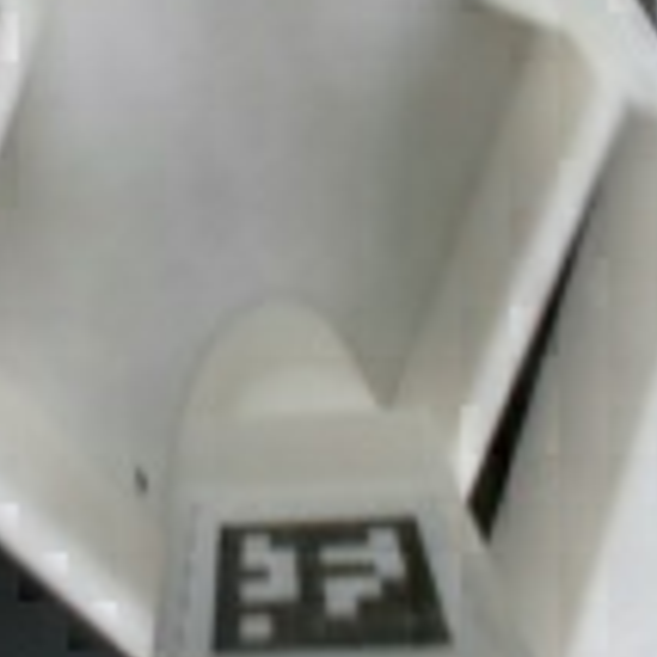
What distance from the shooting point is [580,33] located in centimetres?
13.2

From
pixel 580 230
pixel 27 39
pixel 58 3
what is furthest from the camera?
pixel 580 230

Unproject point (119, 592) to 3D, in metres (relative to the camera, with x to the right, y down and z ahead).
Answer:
(-0.028, 0.020, 0.128)

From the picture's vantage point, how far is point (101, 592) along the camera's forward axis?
12.7 centimetres

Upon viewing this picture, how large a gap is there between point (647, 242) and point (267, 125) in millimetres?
59

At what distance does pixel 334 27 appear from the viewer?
148 millimetres

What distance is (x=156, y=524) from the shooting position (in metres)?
0.147

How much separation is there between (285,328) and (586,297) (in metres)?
0.050

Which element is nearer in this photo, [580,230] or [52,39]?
[52,39]

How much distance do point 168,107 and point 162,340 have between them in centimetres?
2.0

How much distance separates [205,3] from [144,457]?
0.040 meters

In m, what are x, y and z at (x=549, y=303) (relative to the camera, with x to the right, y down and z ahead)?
(0.037, -0.002, 0.165)

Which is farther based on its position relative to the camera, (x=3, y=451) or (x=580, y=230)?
(x=580, y=230)

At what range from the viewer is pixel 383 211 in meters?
0.153

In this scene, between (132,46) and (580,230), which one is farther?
(580,230)

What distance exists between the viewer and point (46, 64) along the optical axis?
0.140m

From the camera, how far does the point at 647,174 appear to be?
6.16 inches

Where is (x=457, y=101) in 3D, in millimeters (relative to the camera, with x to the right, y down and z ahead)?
(20, -20, 153)

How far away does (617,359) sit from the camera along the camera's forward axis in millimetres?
151

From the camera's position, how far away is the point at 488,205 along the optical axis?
14.9 centimetres

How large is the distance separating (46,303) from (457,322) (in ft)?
0.203

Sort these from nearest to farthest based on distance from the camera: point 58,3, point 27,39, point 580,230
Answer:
point 27,39 → point 58,3 → point 580,230
